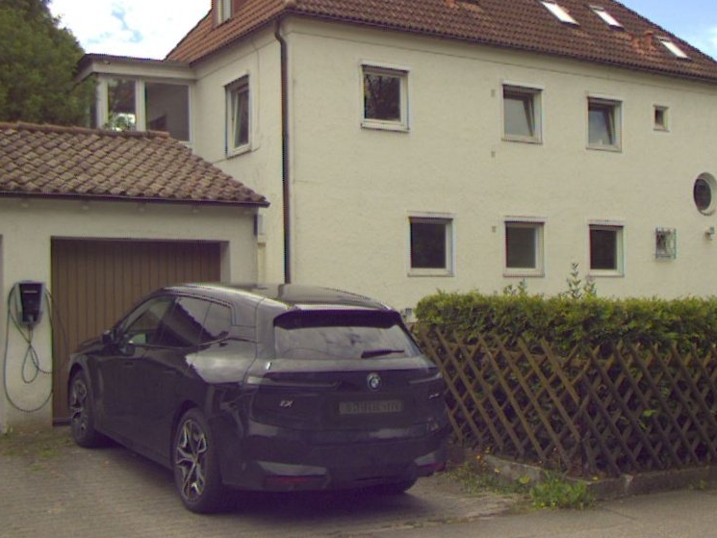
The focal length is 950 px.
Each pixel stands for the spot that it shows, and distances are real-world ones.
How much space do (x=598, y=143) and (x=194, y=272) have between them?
13408 millimetres

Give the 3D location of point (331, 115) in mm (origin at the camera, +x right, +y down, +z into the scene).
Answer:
(-546, -2843, 18508)

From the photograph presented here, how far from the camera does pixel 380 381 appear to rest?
697 centimetres

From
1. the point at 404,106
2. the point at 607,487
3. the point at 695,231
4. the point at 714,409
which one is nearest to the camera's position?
the point at 607,487

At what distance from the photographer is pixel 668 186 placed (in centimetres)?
2384

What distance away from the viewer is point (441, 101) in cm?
2005

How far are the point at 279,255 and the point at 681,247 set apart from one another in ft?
37.1

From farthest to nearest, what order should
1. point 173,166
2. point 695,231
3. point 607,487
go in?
point 695,231 > point 173,166 > point 607,487

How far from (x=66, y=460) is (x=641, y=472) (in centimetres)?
511

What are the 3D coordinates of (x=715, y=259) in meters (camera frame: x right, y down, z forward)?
(9.07, -0.23, 24.79)

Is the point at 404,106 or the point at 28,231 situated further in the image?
the point at 404,106

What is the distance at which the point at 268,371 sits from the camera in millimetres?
6547

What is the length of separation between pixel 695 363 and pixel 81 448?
5770mm

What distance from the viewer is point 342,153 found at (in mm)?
18632

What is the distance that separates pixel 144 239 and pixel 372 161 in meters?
8.16

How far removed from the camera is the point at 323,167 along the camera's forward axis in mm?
18379

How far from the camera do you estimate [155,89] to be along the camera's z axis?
23569mm

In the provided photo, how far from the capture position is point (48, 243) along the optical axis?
1093cm

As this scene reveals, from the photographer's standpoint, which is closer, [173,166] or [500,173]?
[173,166]

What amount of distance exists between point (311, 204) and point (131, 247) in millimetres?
7019

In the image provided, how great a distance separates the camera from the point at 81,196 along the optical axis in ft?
35.5

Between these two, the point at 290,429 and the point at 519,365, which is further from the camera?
the point at 519,365

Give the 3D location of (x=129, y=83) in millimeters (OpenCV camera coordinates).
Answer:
(-5105, -3953, 20916)
